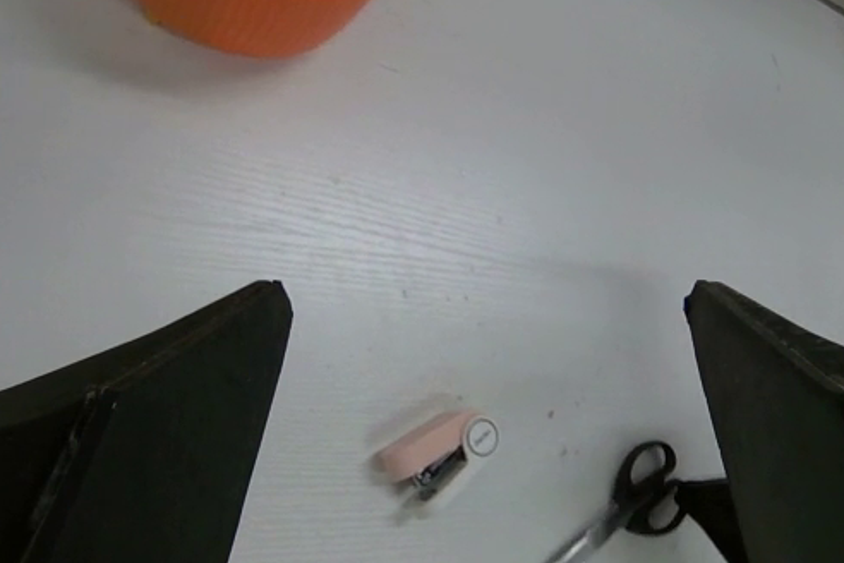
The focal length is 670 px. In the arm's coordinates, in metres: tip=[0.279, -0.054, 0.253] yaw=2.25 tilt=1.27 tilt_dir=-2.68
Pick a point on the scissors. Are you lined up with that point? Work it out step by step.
Scissors: at (637, 498)
Spot straight below the gripper: (234, 377)
Error right in the image: about 0.277 m
Error up in the image: about -0.072 m
Image right, in the arm's axes = (cos(yaw), sin(yaw)) = (cos(2.25), sin(2.25)) = (-0.628, 0.778)
Image up, in the arm's axes = (-sin(yaw), cos(yaw)) = (-0.778, -0.628)
Move = error right * image right + error up * image up = 0.277 * (-0.628, 0.778) + (-0.072) * (-0.778, -0.628) = (-0.118, 0.261) m
Target = tip + move = (0.279, -0.054) + (-0.118, 0.261) = (0.161, 0.207) m
Length of the move = sqrt((-0.118)^2 + 0.261^2) = 0.286 m
Lined up (within 0.02 m)? 0.286 >= 0.02, so no
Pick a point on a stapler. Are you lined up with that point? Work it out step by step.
Stapler: at (434, 459)
Spot straight below the gripper: (234, 377)
Error right in the image: about 0.106 m
Error up in the image: about -0.042 m
Image right, in the arm's axes = (cos(yaw), sin(yaw)) = (cos(2.25), sin(2.25)) = (-0.628, 0.778)
Image up, in the arm's axes = (-sin(yaw), cos(yaw)) = (-0.778, -0.628)
Move = error right * image right + error up * image up = 0.106 * (-0.628, 0.778) + (-0.042) * (-0.778, -0.628) = (-0.034, 0.109) m
Target = tip + move = (0.279, -0.054) + (-0.034, 0.109) = (0.245, 0.055) m
Length of the move = sqrt((-0.034)^2 + 0.109^2) = 0.114 m
Lined up (within 0.02 m)? 0.114 >= 0.02, so no
